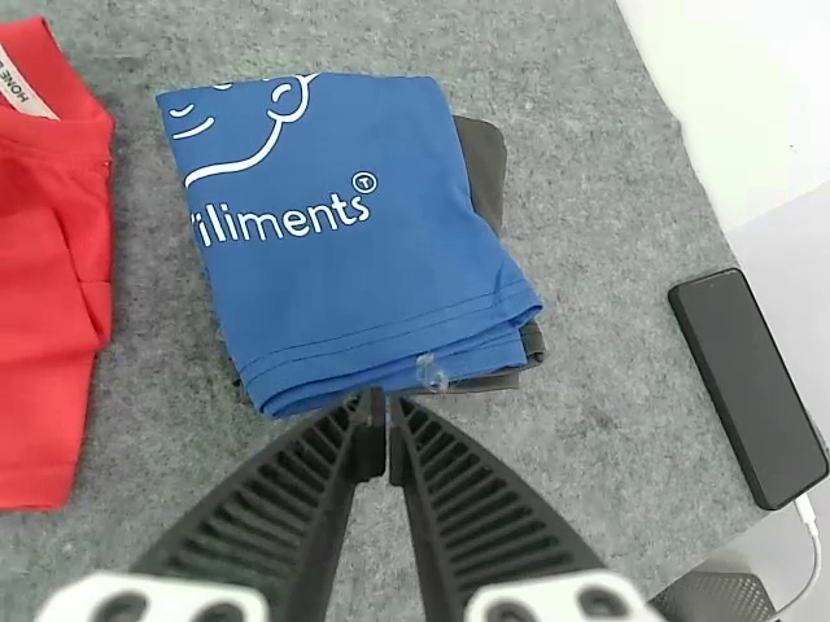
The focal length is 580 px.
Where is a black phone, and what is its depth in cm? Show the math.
Pixel: (745, 390)
Endpoints: (705, 277), (799, 496)
Size in the image = sqrt((799 - 705)**2 + (496 - 277)**2) = 238 px
True size ~ 16.5 cm
Distance from the camera = focal length * true size / size in the image = 580 * 16.5 / 238 = 40.2 cm
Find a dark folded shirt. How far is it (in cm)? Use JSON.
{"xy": [489, 162], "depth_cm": 33.9}
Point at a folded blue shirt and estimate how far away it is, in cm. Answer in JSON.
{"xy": [331, 220], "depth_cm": 28.6}
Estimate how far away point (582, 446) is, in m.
0.35
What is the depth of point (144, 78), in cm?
29.9
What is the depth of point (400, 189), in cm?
30.3
